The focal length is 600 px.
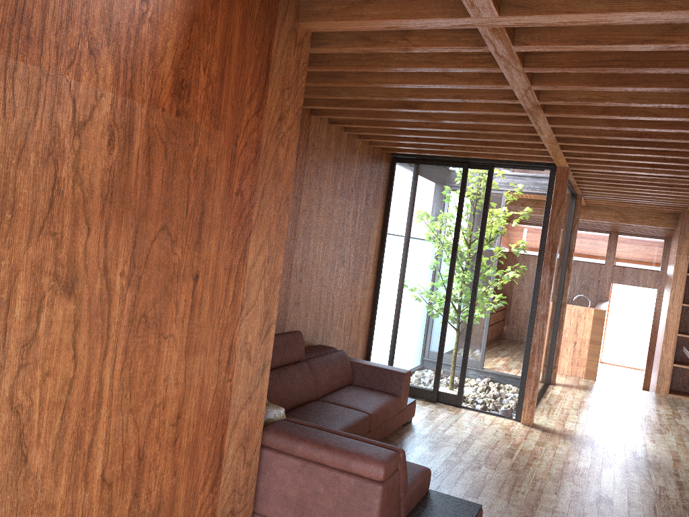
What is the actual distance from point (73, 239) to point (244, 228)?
780 mm

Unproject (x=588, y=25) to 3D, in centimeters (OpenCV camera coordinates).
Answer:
(89, -90, 227)

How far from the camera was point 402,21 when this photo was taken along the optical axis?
2.27 metres

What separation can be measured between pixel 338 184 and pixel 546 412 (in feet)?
10.0

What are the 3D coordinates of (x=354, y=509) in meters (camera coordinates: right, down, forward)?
(0.00, 1.03, 2.48)

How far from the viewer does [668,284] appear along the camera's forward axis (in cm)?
783

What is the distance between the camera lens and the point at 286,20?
236cm

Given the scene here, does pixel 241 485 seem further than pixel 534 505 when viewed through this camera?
No

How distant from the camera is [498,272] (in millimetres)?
6503

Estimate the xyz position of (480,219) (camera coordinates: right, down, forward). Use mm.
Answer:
(1172, -399, 5559)

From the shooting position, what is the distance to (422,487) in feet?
9.86

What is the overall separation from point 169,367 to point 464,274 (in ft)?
13.1

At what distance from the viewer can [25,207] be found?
1437 millimetres

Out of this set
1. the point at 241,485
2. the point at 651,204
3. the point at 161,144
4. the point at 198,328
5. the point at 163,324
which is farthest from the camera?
the point at 651,204

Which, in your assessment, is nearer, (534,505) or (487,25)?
(487,25)

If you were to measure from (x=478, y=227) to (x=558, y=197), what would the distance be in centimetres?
76

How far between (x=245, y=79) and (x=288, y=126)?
347 millimetres

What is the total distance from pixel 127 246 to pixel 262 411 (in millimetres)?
1116

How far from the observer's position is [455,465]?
13.4 feet

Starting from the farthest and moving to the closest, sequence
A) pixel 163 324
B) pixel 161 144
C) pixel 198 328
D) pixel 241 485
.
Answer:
pixel 241 485 → pixel 198 328 → pixel 163 324 → pixel 161 144

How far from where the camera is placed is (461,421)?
516 centimetres

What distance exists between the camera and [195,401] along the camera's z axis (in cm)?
215

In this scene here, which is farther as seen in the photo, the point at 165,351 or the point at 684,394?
the point at 684,394
